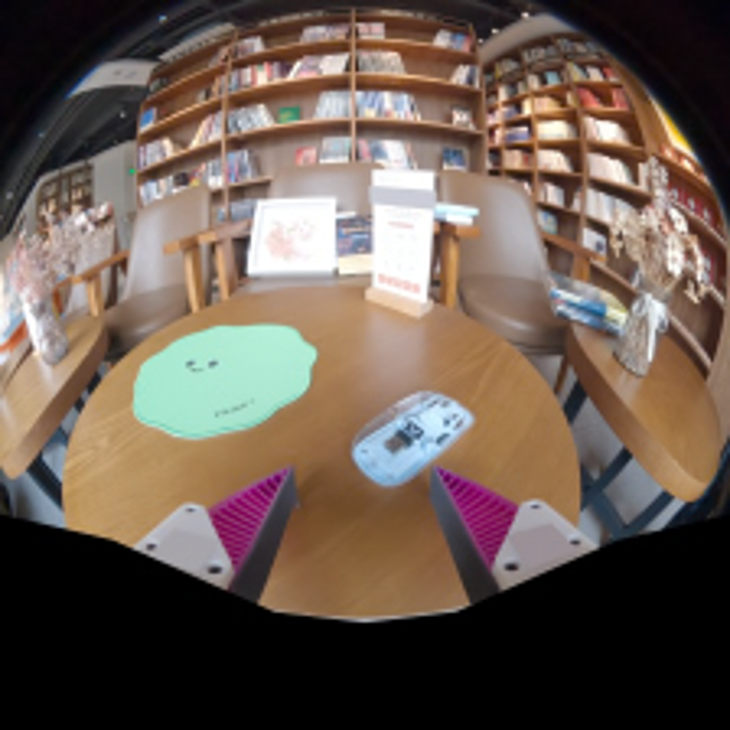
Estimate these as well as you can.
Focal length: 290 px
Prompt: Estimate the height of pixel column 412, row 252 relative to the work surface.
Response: Its height is 9.3 cm.

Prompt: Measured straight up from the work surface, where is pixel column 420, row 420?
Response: It's 2.0 cm up.

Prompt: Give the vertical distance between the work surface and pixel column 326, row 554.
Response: It's 0.0 cm up.

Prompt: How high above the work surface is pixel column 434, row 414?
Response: Its height is 1.9 cm.

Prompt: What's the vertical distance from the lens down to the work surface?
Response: The camera is at 19.5 cm.

